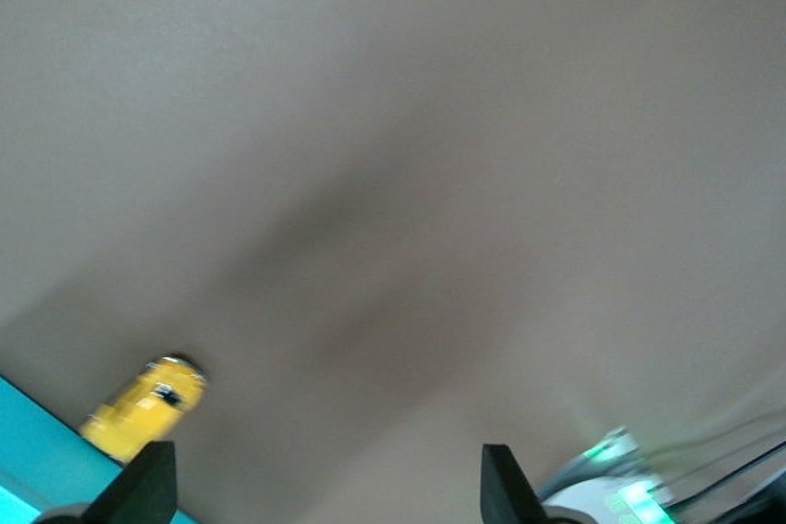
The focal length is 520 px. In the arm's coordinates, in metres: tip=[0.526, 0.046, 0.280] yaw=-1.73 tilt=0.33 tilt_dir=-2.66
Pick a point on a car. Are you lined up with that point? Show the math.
Car: at (147, 403)
Spot straight below the gripper: (280, 219)
Gap right in the picture ≈ -0.117 m
Gap up in the picture ≈ -0.131 m
Picture right, in the arm's axes = (cos(yaw), sin(yaw)) = (cos(-1.73), sin(-1.73)) = (-0.159, -0.987)
Picture up, in the arm's axes = (-sin(yaw), cos(yaw)) = (0.987, -0.159)
Move = gap right × picture right + gap up × picture up = -0.117 × (-0.159, -0.987) + (-0.131) × (0.987, -0.159) = (-0.111, 0.136) m
New position = tip + move = (0.526, 0.046) + (-0.111, 0.136) = (0.415, 0.182) m
Distance to move = √((-0.111)² + 0.136²) = 0.176 m
Lined up (within 0.02 m)? 0.176 ≥ 0.02, so no
